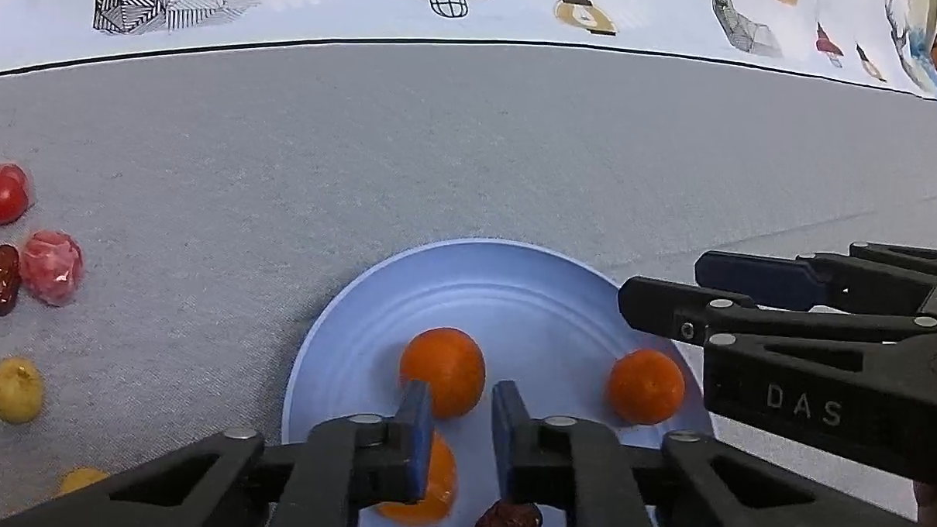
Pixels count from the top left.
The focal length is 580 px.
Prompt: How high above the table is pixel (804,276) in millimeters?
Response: 127

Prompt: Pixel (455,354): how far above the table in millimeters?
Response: 33

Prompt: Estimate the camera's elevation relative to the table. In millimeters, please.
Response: 239

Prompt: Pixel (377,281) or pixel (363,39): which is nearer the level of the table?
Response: pixel (363,39)

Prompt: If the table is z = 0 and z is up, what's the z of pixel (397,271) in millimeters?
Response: 22

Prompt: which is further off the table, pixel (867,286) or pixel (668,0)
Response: pixel (867,286)

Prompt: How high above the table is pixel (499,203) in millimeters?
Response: 0

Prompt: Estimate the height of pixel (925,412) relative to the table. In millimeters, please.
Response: 181

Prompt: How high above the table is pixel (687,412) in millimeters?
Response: 19

